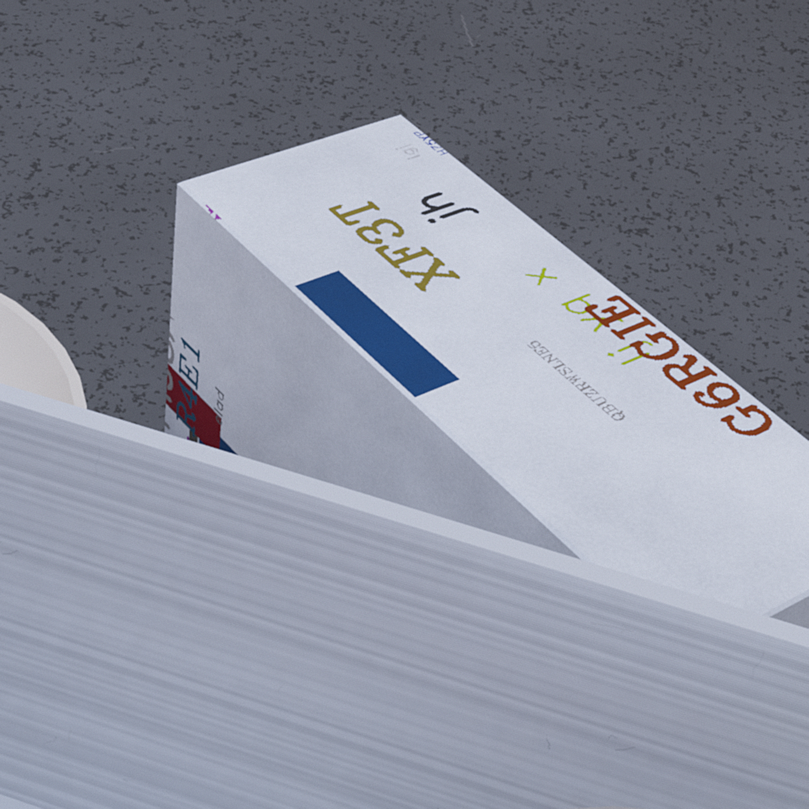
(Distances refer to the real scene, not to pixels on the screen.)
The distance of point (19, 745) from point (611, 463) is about 5.7 inches.
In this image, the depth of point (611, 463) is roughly 16.2 inches.
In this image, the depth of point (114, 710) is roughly 16.6 inches.
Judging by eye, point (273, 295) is 17.8 inches from the camera.
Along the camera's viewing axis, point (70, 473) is 15.1 inches out.
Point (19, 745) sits 17.3 inches from the camera.
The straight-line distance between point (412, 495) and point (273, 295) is 2.3 inches.
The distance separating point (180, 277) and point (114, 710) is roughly 4.5 inches.
